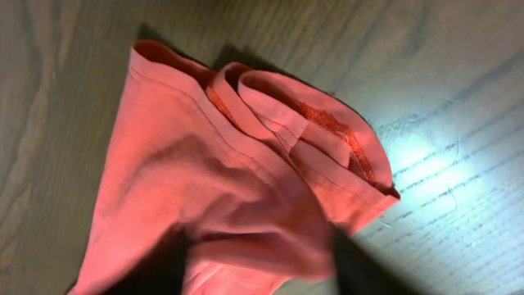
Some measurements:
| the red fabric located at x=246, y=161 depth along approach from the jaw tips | 2.9 in |
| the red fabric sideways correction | Left: 0.3 in |
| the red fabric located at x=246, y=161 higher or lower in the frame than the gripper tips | Higher |
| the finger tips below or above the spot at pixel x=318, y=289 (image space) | Above |
